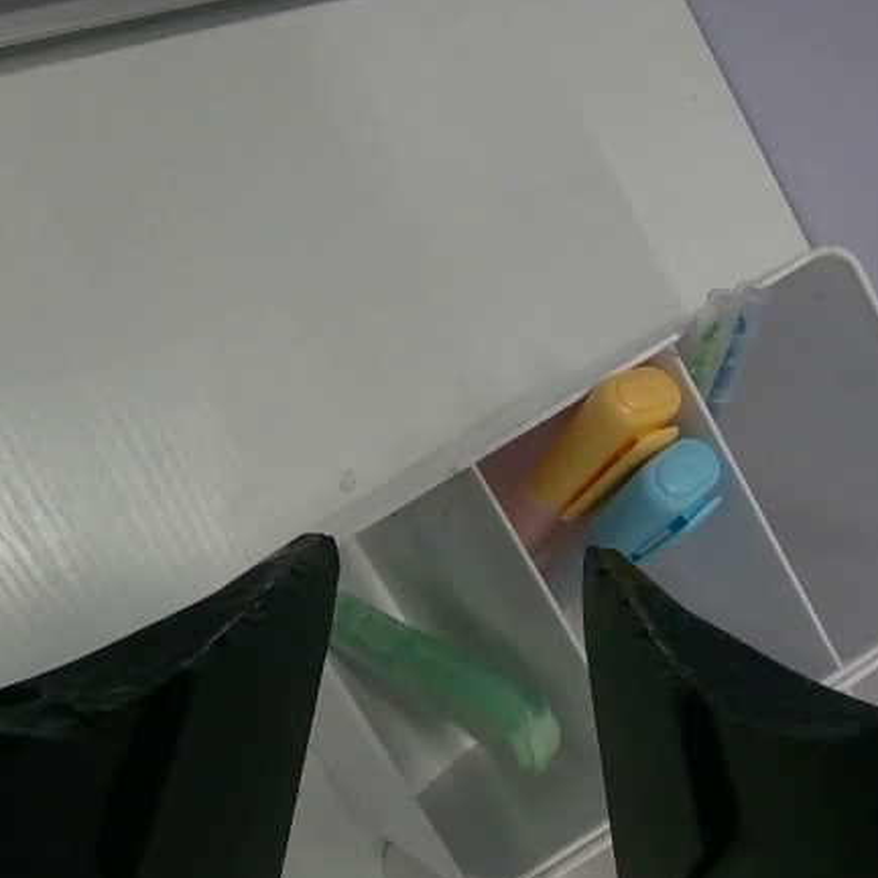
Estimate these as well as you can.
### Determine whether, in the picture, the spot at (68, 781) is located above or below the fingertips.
below

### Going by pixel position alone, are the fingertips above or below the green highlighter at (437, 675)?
above

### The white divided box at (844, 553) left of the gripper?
nope

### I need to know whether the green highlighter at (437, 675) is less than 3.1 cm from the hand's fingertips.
nope

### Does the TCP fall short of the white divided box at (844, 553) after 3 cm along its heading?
yep

